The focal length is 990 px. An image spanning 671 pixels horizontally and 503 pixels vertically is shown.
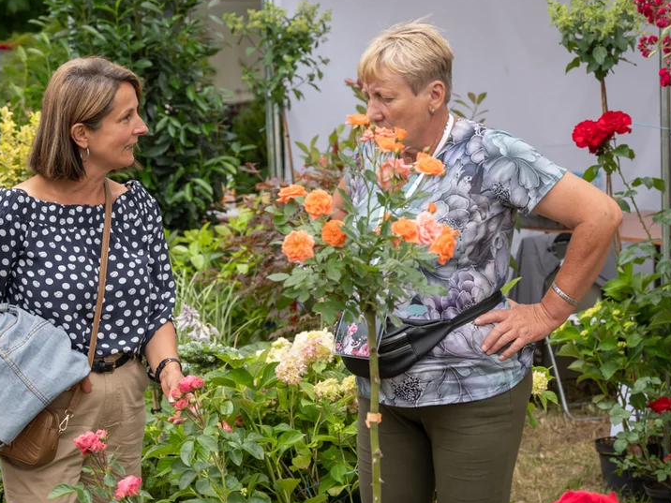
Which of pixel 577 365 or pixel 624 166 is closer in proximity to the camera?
pixel 577 365

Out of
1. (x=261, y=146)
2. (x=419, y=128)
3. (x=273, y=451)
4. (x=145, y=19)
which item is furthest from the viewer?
(x=261, y=146)

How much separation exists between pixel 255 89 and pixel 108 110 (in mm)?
3331

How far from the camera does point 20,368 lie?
6.69ft

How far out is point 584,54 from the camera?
366 cm

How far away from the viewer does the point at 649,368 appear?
134 inches

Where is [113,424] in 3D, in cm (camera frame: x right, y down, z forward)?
(-50, 39, 223)

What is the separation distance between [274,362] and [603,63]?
67.1 inches

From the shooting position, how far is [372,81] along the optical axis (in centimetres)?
196

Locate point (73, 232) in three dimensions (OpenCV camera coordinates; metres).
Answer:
(-0.58, -0.04, 2.17)

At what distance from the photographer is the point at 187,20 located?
17.2 feet

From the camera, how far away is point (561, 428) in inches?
182

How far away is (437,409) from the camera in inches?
78.7

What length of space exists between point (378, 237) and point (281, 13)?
3.85m

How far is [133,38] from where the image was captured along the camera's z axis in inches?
200

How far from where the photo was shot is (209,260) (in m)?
4.58

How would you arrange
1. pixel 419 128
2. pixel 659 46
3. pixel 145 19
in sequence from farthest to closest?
pixel 145 19 → pixel 659 46 → pixel 419 128

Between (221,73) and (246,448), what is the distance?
7031mm

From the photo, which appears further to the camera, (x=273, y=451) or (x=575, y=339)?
(x=575, y=339)

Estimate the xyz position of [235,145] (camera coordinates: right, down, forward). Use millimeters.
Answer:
(-551, -585, 5413)

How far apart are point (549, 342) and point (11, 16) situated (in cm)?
976

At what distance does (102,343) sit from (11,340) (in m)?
0.21
